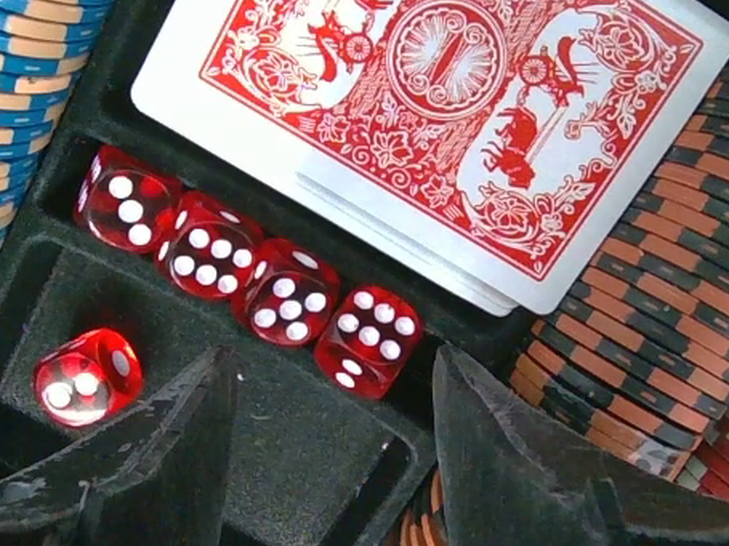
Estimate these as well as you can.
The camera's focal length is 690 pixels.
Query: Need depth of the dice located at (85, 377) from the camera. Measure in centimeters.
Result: Maybe 15.2 cm.
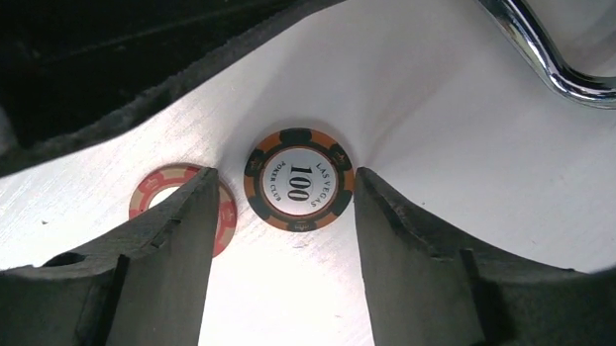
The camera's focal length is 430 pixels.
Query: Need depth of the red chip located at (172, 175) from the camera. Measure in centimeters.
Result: Maybe 15.4 cm.
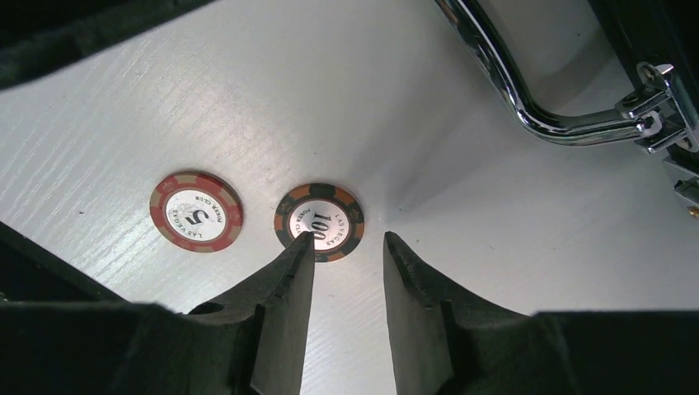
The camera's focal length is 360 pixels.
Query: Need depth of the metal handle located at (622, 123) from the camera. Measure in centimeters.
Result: Maybe 11.0 cm.
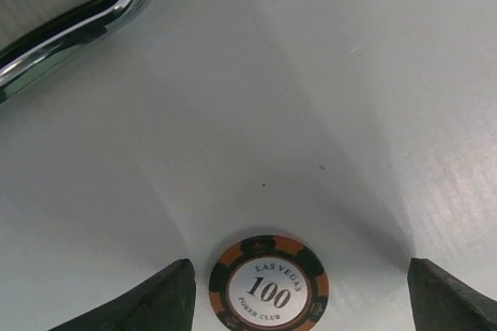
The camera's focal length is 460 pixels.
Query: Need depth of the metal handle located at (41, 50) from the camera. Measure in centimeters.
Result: Maybe 11.8 cm.
